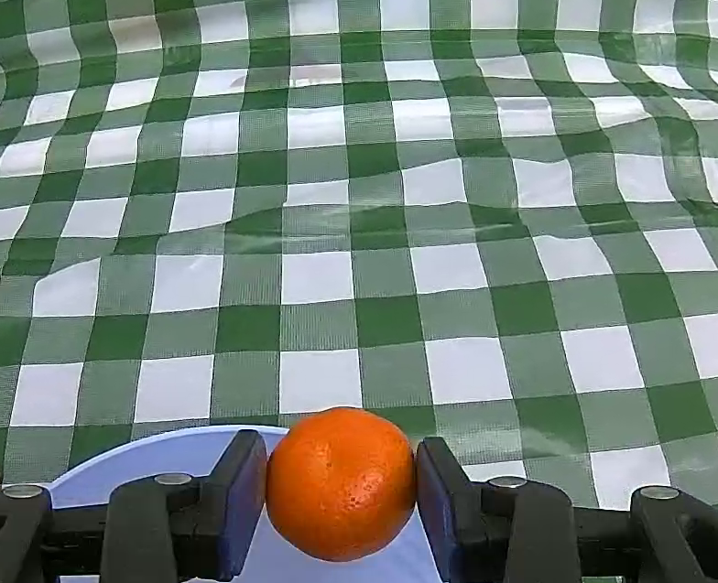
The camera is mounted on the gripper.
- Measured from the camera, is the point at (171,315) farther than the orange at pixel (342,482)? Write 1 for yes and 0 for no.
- 1
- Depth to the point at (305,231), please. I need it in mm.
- The point at (305,231) sits about 335 millimeters away.
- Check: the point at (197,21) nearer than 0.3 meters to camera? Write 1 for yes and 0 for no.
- 0
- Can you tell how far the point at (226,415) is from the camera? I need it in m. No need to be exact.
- About 0.27 meters from the camera.
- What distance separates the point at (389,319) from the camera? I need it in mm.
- It's roughly 298 millimeters from the lens.
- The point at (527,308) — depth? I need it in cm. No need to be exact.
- Approximately 30 centimeters.
